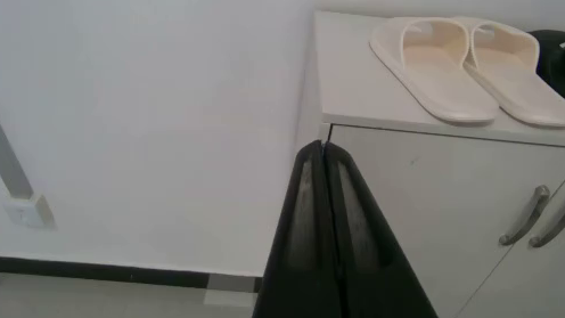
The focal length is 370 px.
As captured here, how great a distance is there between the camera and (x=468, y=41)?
1.245 ft

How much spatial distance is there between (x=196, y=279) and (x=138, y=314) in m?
0.155

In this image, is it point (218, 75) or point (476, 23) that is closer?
point (476, 23)

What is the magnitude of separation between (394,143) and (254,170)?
0.412m

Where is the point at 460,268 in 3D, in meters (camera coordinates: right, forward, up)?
(0.224, 0.453, -0.138)

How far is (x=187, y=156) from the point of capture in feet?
2.291

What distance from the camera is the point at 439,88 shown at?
337 mm

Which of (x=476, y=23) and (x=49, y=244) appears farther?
(x=49, y=244)

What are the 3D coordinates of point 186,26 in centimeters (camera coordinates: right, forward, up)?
(-14.3, 55.7, 19.6)

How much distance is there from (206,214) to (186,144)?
184 mm

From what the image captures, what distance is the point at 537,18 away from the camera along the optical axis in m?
0.551

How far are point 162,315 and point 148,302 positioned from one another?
4.9cm

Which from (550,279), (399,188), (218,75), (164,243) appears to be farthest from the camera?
(164,243)

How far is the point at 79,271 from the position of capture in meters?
0.916

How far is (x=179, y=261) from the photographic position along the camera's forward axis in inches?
35.37

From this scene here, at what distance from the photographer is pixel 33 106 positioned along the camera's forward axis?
0.640 m

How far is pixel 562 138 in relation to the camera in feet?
1.084

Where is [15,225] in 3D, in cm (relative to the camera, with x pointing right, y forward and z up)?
(-59.4, 82.5, -14.7)

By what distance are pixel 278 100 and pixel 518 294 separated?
0.455 metres

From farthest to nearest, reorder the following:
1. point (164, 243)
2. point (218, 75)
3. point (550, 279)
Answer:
point (164, 243), point (218, 75), point (550, 279)

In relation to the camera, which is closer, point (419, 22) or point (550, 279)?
point (419, 22)

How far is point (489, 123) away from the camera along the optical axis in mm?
328

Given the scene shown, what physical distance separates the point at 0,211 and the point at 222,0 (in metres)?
0.674
